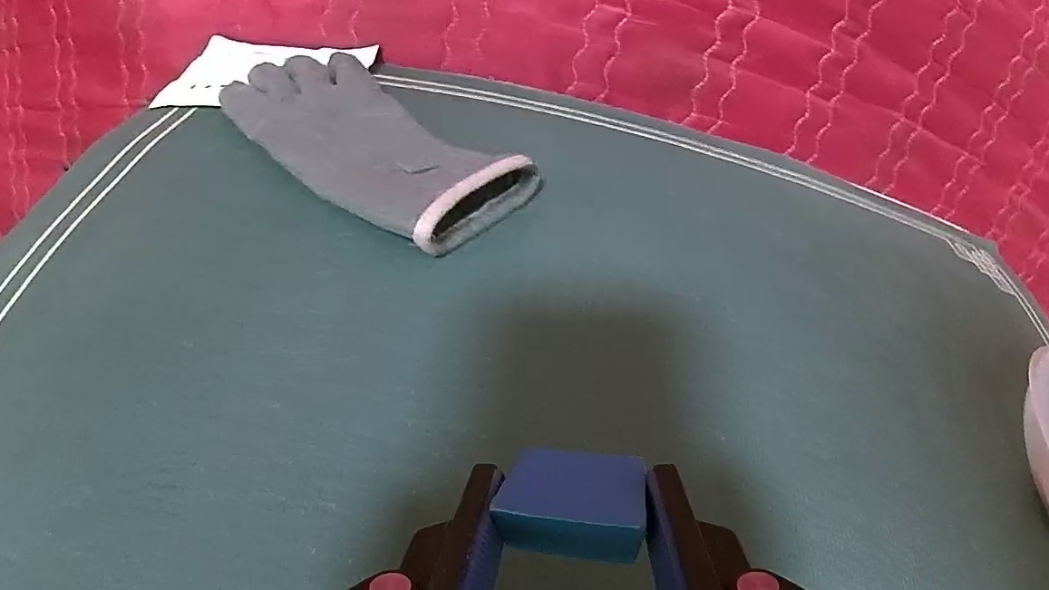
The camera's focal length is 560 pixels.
Operator: To widen the gap between the grey glove and the blue block @ x=570, y=502 by moving only the grey glove, should it be shoved left or right in the image?
Robot: left
Operator: Which way do you tap the grey glove, left or right in this view, to open the gap between it and the blue block @ x=570, y=502?
Robot: left
Operator: If someone looks at this photo as it is, which side, right or left, should they search for the white paper @ x=215, y=74?
Robot: left
Operator: Towing the blue block @ x=570, y=502 and the grey glove away from the lens together, is the grey glove the trailing one?
Robot: no
